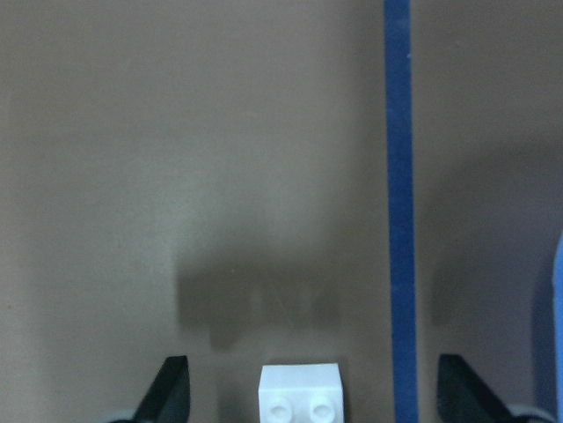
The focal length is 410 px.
For the TCP to aim directly at the block, the required in-plane correction is 0.2 inches to the left and 0.3 inches down.
